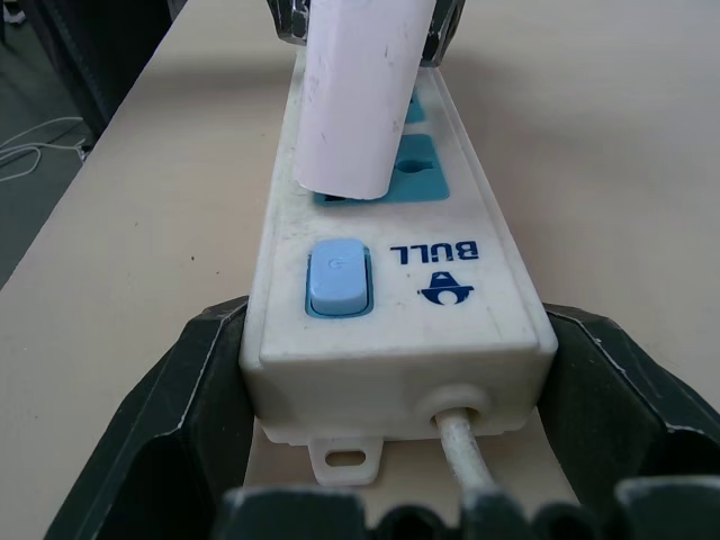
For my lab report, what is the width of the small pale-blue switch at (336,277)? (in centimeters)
1.2 centimeters
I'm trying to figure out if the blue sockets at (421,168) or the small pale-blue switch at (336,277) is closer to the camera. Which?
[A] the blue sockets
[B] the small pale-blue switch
[B] the small pale-blue switch
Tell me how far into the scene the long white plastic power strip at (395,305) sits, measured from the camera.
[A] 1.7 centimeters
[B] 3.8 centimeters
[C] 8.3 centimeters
[C] 8.3 centimeters
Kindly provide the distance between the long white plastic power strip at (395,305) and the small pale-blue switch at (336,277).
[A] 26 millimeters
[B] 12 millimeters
[B] 12 millimeters
